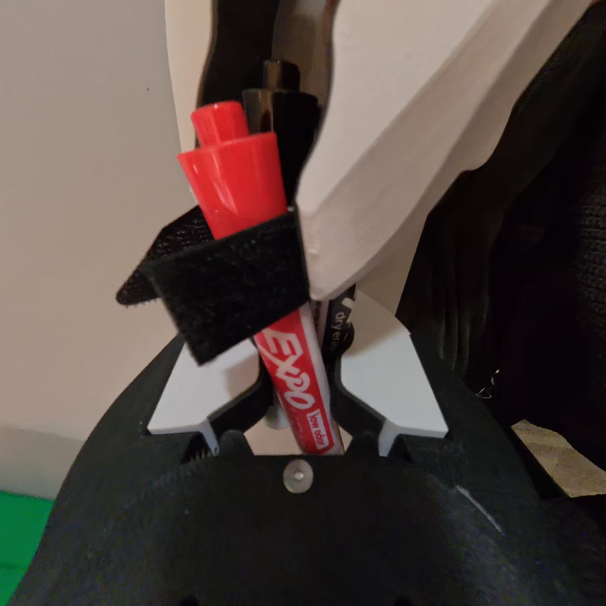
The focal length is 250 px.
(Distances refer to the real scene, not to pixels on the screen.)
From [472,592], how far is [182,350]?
8.5 cm

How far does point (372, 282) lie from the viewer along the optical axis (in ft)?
0.57

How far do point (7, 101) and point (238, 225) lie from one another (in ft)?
0.65

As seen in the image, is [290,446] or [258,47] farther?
[290,446]

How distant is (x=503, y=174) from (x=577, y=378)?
0.16 metres

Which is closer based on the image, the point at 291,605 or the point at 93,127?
the point at 291,605

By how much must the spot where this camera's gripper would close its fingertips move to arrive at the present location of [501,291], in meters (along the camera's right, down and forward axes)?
(0.173, -0.001, 0.075)

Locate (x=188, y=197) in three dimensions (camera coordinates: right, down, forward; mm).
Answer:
(-70, -65, 155)

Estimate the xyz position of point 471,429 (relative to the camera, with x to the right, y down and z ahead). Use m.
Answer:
(0.041, 0.031, 0.062)

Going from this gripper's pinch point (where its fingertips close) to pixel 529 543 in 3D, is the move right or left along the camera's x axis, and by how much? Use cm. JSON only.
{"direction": "right", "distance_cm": 4.2}

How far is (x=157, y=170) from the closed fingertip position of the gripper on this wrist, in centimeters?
10.9

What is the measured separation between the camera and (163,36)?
0.423 ft

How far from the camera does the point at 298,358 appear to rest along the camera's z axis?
72 mm

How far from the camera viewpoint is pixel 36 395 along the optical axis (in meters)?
0.21

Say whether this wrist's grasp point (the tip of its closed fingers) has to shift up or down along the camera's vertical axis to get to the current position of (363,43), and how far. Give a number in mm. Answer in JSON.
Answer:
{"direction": "up", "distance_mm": 25}

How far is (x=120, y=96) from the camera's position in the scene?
13.8cm

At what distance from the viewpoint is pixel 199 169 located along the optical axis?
4.6 centimetres

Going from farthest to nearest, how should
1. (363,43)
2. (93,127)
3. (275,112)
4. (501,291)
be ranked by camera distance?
(501,291), (93,127), (275,112), (363,43)

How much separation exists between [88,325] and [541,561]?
24.4cm

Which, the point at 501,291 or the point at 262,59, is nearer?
the point at 262,59

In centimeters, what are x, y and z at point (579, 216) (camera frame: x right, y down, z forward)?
(17.0, -5.3, 15.6)

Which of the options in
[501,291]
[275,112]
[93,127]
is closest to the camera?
[275,112]

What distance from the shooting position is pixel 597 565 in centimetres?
15.6

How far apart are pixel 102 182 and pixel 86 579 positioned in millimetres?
183

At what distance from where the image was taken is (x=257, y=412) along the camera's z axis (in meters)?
0.07

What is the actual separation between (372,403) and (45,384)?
0.27m

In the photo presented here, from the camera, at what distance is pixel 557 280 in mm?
170
